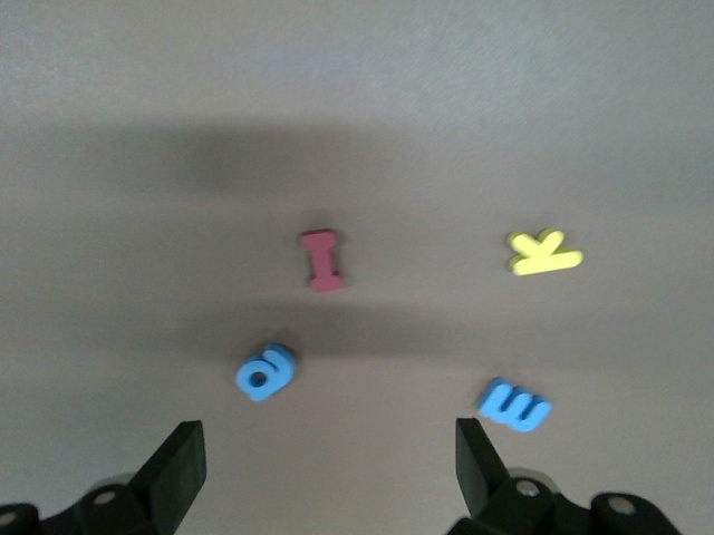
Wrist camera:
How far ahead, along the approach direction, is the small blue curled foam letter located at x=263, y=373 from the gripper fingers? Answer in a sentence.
In the gripper's forward direction, the gap from the tips to the small blue curled foam letter located at x=263, y=373 measures 8.1 centimetres.
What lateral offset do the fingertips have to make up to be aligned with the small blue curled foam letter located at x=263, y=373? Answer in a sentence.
Centering the tool tip on the small blue curled foam letter located at x=263, y=373 calls for a sideways translation of 4.3 centimetres left.
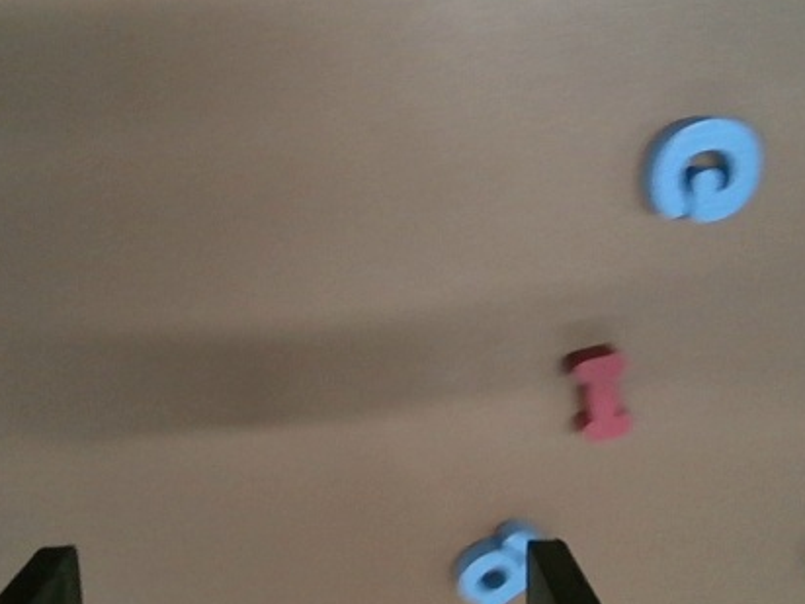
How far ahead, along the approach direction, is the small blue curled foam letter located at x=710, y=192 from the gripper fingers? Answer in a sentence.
In the gripper's forward direction, the gap from the tips to the small blue curled foam letter located at x=710, y=192 measures 7.5 centimetres.
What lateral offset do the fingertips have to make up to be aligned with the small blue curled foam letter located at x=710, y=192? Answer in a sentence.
Centering the tool tip on the small blue curled foam letter located at x=710, y=192 calls for a sideways translation of 12.0 centimetres right.
